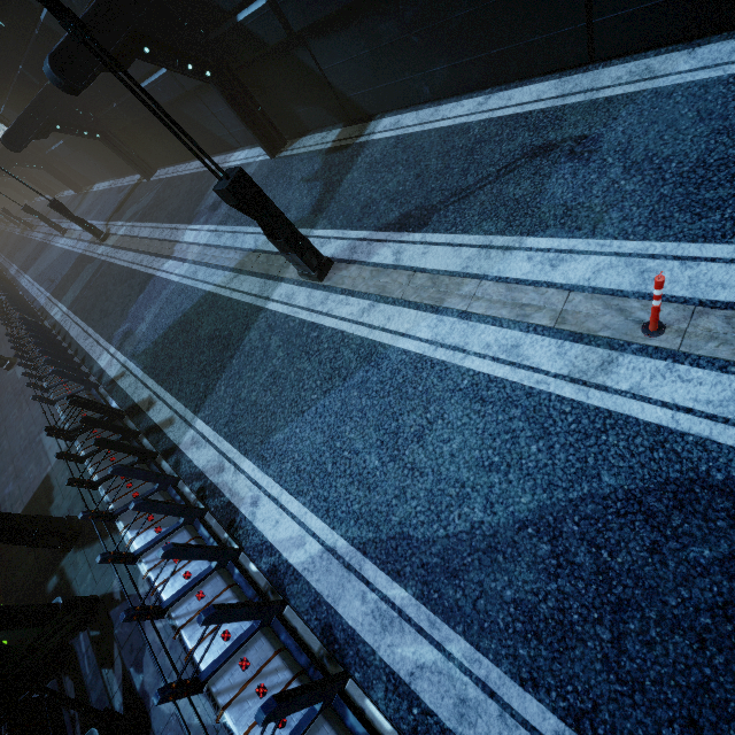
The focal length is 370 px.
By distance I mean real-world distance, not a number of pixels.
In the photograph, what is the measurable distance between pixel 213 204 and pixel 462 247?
1062 centimetres

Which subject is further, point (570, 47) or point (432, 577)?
point (570, 47)

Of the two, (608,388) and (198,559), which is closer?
(608,388)

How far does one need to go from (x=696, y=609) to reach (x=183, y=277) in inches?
512

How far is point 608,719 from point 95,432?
10444mm

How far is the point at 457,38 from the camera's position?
23.0 feet

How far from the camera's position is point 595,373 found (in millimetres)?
4188

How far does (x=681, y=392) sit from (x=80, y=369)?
15737 mm

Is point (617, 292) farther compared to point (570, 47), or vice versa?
point (570, 47)

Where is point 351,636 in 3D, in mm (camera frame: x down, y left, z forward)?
(3160, 182, 4312)

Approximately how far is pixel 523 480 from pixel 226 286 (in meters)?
8.61

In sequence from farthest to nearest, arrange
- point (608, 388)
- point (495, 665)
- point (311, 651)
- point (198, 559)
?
point (198, 559)
point (311, 651)
point (608, 388)
point (495, 665)

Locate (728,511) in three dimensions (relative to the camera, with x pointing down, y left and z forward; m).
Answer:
(1.24, -3.11, 3.17)

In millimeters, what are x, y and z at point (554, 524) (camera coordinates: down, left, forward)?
(1609, -1915, 3771)

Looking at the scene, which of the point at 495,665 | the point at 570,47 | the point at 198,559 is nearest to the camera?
the point at 495,665

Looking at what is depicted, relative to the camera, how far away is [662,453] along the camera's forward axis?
3572mm

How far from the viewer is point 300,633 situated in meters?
4.62

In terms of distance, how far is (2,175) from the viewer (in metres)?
36.0

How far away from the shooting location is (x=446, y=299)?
5.74 m

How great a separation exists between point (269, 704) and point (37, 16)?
71.4 ft

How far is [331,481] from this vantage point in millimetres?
5402

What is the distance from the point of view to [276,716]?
10.7ft

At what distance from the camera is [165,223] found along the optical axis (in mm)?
14953
